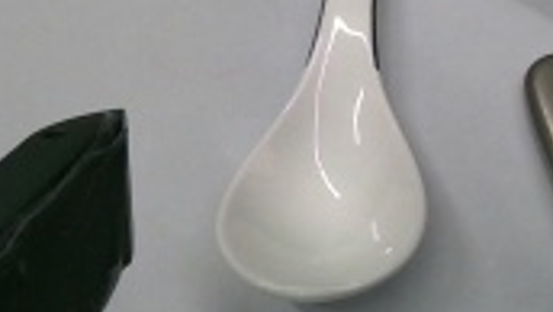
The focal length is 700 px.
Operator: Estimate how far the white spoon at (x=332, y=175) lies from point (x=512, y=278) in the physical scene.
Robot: 44 mm
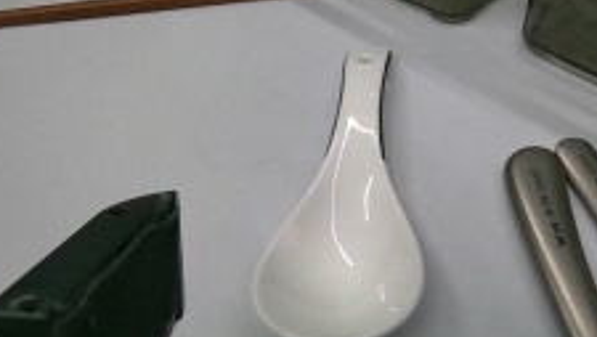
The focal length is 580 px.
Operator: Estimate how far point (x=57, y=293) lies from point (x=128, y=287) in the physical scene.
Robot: 11 mm
